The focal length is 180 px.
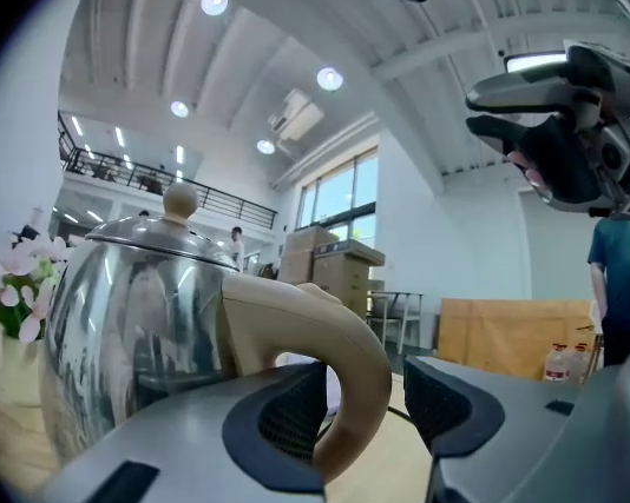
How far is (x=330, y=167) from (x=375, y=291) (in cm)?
421.5

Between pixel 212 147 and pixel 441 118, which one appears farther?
pixel 212 147

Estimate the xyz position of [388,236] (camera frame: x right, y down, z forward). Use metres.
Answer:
(1.311, -0.294, 3.020)

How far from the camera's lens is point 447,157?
6.575 feet

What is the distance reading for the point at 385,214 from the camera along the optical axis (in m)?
3.178

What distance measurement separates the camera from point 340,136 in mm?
4306

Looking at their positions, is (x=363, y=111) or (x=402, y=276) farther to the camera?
(x=363, y=111)

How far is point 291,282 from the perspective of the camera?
2.438m

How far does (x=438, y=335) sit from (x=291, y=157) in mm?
6305

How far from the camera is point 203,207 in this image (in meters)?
5.431

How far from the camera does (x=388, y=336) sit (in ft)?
7.566

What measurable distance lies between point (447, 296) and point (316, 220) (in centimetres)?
388.3

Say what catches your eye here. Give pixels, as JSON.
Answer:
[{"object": "kettle", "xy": [138, 322]}]

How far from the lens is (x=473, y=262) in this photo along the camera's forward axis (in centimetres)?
187.3

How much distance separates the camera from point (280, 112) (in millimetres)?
4316

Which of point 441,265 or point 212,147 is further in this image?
point 212,147

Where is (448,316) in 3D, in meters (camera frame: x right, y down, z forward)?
(1.782, 0.853, 1.880)

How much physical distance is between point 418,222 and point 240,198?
18.978 feet
